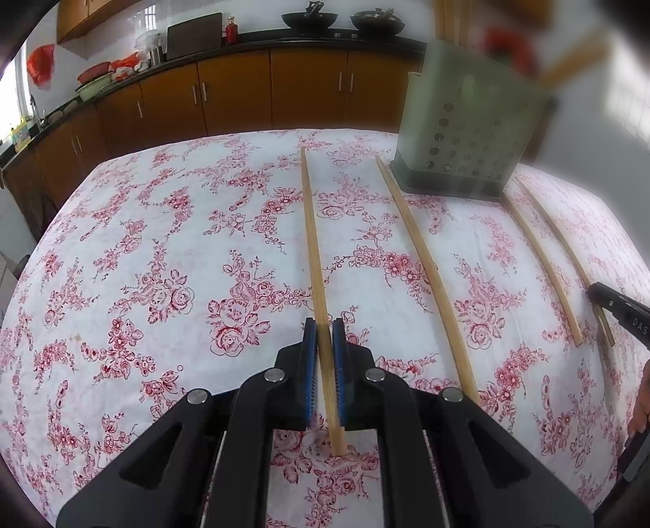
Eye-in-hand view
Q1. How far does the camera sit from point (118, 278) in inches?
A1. 5.5

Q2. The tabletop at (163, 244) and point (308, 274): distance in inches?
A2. 4.6

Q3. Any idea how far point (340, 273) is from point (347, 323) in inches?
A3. 1.3

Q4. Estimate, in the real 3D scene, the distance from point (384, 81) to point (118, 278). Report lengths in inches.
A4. 53.9

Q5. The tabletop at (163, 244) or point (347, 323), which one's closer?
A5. point (347, 323)

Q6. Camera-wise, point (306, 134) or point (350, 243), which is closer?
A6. point (350, 243)

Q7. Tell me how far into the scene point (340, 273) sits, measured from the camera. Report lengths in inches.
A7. 6.1

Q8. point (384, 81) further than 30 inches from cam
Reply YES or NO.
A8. YES

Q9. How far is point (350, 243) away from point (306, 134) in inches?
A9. 7.3

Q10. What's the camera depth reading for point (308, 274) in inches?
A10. 6.0

